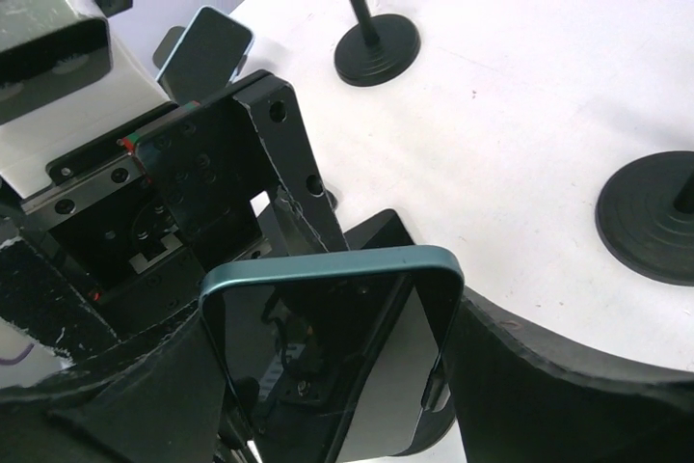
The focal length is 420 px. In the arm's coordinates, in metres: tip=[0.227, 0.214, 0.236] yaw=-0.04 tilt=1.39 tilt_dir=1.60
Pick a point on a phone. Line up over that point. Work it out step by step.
Phone: at (326, 323)
Going straight down, the gripper lands at: (440, 382)
Error right in the picture ≈ 0.009 m (as if seen from straight overhead; perspective puts the point's pixel left of the landing spot)
Error up in the picture ≈ -0.024 m (as if seen from straight overhead; perspective puts the point's pixel above the landing spot)
Picture right, in the arm's axes = (cos(yaw), sin(yaw)) = (cos(-0.04), sin(-0.04)) = (0.999, -0.040)
Picture up, in the arm's axes = (-sin(yaw), cos(yaw)) = (0.040, 0.999)
Move = error right × picture right + error up × picture up = 0.009 × (0.999, -0.040) + (-0.024) × (0.040, 0.999) = (0.008, -0.024) m
Goal = tip + move = (0.227, 0.214) + (0.008, -0.024) = (0.235, 0.190) m
Length of the move = √(0.008² + (-0.024)²) = 0.025 m
Lined up before moving (within 0.02 m)? 0.025 ≥ 0.02, so no
